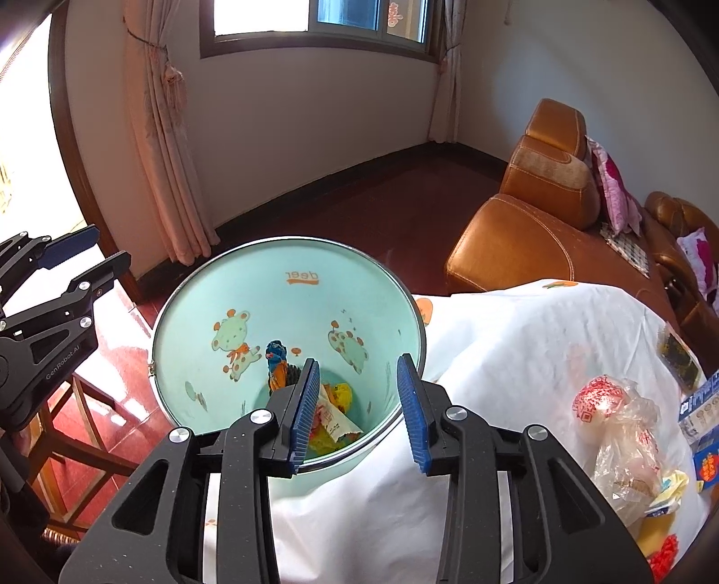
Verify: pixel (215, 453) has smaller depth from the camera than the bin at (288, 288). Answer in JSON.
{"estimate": true}
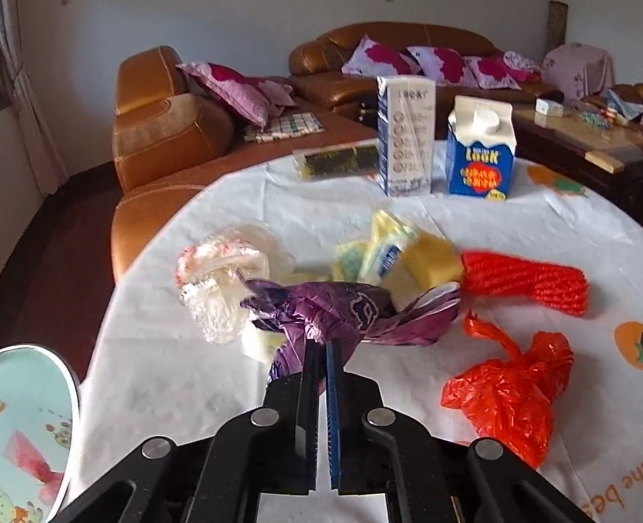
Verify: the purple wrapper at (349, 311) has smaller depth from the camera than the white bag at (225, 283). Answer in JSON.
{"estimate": true}
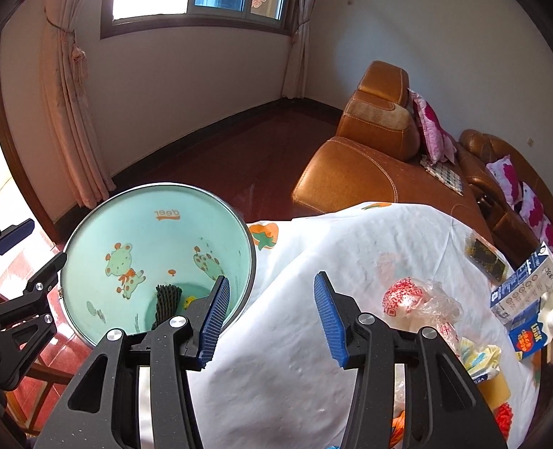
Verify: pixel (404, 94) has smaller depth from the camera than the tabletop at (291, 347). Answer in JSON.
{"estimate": false}
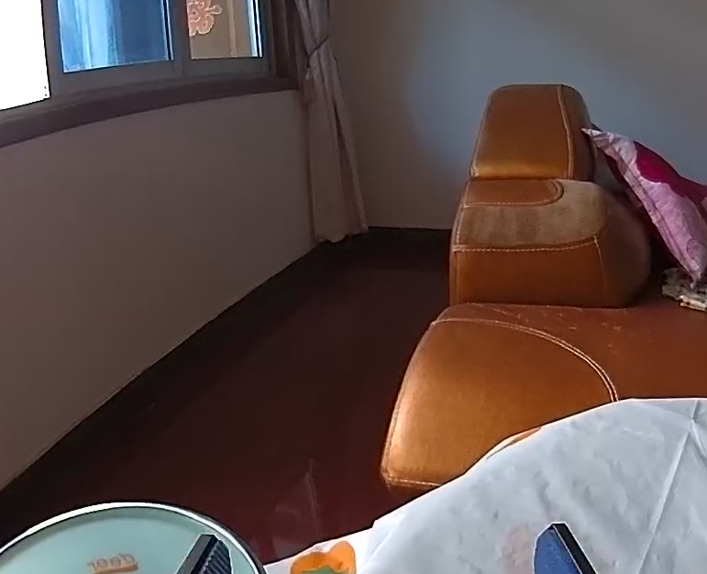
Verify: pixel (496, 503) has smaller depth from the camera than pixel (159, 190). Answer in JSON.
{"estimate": true}
